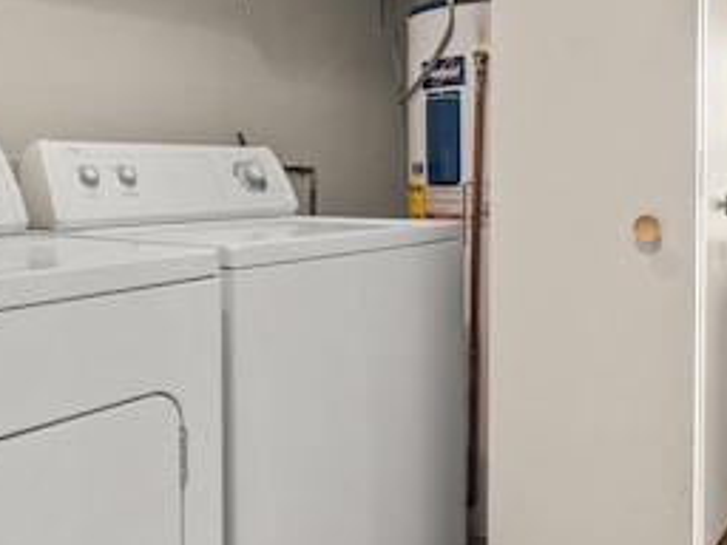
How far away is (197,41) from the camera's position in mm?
2141

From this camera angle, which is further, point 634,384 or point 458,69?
point 458,69

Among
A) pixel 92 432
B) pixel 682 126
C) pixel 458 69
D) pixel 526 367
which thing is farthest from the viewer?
pixel 458 69

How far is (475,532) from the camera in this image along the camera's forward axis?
2354mm

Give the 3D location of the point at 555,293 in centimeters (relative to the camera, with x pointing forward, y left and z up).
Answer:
(152, -36, -3)

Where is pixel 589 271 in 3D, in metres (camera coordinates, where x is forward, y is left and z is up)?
(1.47, -0.41, 0.01)

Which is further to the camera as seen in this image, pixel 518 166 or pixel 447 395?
pixel 447 395

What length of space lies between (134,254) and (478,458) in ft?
4.41

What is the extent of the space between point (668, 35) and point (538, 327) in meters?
0.59

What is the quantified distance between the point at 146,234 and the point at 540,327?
766mm

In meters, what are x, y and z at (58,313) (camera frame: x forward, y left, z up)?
(1.03, 0.38, -0.05)

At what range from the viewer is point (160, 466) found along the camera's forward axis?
1.19 m

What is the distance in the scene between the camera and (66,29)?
6.05 feet

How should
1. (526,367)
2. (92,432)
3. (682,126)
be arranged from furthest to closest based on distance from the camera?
(526,367) → (682,126) → (92,432)

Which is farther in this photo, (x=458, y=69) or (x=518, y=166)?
(x=458, y=69)

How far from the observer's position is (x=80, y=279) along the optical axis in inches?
41.3

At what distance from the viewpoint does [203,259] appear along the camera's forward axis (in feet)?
4.02

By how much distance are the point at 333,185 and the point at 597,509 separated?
1420 mm

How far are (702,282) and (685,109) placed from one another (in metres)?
0.30

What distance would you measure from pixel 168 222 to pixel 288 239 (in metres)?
0.56

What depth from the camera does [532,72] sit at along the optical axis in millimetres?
1491

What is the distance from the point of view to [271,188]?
6.95ft

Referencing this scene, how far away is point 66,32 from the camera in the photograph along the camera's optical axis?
185cm
